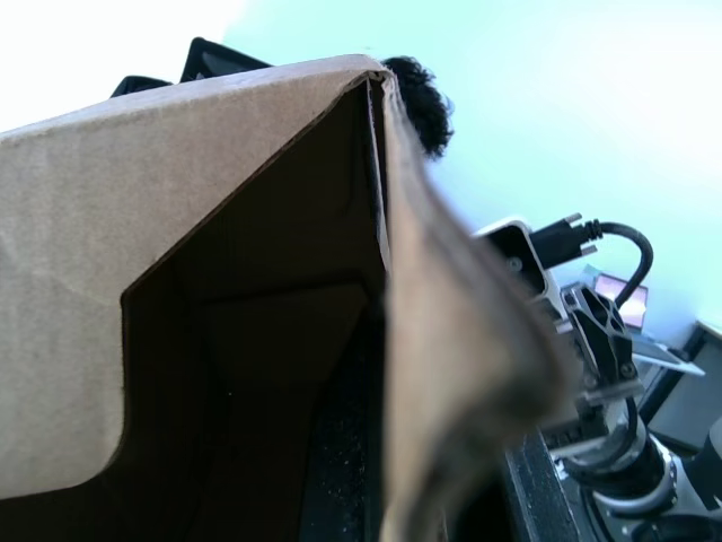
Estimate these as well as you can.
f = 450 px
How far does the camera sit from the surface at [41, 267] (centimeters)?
6 cm
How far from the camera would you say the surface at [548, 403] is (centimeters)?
6 cm
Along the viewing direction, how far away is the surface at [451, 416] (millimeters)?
63 mm
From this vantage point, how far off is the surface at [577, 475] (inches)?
12 in
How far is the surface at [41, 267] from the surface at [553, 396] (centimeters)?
7 cm
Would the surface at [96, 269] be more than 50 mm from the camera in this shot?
Yes
